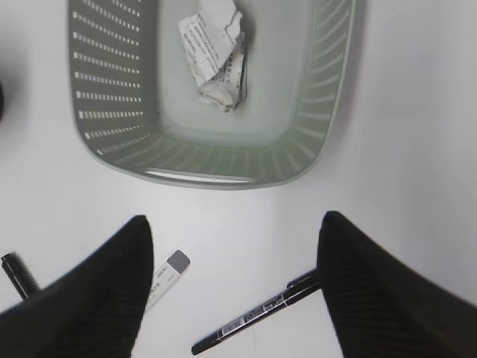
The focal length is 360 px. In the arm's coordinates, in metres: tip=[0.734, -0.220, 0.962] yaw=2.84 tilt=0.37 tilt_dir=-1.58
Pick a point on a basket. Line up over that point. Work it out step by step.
Basket: at (202, 159)
Where the gripper would land: (256, 180)
Offset right in the image ≈ -0.036 m
Offset up in the image ≈ 0.019 m
Image right, in the arm's axes = (cos(yaw), sin(yaw)) = (cos(2.84), sin(2.84)) = (-0.955, 0.297)
Image up, in the arm's axes = (-sin(yaw), cos(yaw)) = (-0.297, -0.955)
Move = offset right * image right + offset up * image up = -0.036 * (-0.955, 0.297) + 0.019 * (-0.297, -0.955) = (0.029, -0.029) m
Target = tip + move = (0.734, -0.220) + (0.029, -0.029) = (0.763, -0.249) m
Length of the move = sqrt(0.029^2 + (-0.029)^2) = 0.041 m
Already lined up (within 0.02 m)? 0.041 >= 0.02, so no
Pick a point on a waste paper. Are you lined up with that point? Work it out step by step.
Waste paper: at (217, 52)
Where the gripper would land: (256, 180)
Offset right in the image ≈ -0.031 m
Offset up in the image ≈ 0.102 m
Image right, in the arm's axes = (cos(yaw), sin(yaw)) = (cos(2.84), sin(2.84)) = (-0.955, 0.297)
Image up, in the arm's axes = (-sin(yaw), cos(yaw)) = (-0.297, -0.955)
Move = offset right * image right + offset up * image up = -0.031 * (-0.955, 0.297) + 0.102 * (-0.297, -0.955) = (-0.001, -0.107) m
Target = tip + move = (0.734, -0.220) + (-0.001, -0.107) = (0.733, -0.327) m
Length of the move = sqrt((-0.001)^2 + (-0.107)^2) = 0.107 m
Lined up (within 0.02 m)? 0.107 >= 0.02, so no
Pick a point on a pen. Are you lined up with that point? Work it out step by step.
Pen: at (257, 314)
Where the gripper would land: (256, 180)
Offset right in the image ≈ 0.002 m
Offset up in the image ≈ -0.110 m
Image right, in the arm's axes = (cos(yaw), sin(yaw)) = (cos(2.84), sin(2.84)) = (-0.955, 0.297)
Image up, in the arm's axes = (-sin(yaw), cos(yaw)) = (-0.297, -0.955)
Move = offset right * image right + offset up * image up = 0.002 * (-0.955, 0.297) + (-0.110) * (-0.297, -0.955) = (0.031, 0.106) m
Target = tip + move = (0.734, -0.220) + (0.031, 0.106) = (0.765, -0.114) m
Length of the move = sqrt(0.031^2 + 0.106^2) = 0.110 m
Lined up (within 0.02 m)? 0.110 >= 0.02, so no
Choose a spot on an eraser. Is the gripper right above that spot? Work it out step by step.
Eraser: at (168, 277)
Where the gripper would land: (256, 180)
Offset right in the image ≈ -0.072 m
Offset up in the image ≈ -0.080 m
Image right, in the arm's axes = (cos(yaw), sin(yaw)) = (cos(2.84), sin(2.84)) = (-0.955, 0.297)
Image up, in the arm's axes = (-sin(yaw), cos(yaw)) = (-0.297, -0.955)
Move = offset right * image right + offset up * image up = -0.072 * (-0.955, 0.297) + (-0.080) * (-0.297, -0.955) = (0.093, 0.055) m
Target = tip + move = (0.734, -0.220) + (0.093, 0.055) = (0.827, -0.165) m
Length of the move = sqrt(0.093^2 + 0.055^2) = 0.108 m
Lined up (within 0.02 m)? 0.108 >= 0.02, so no
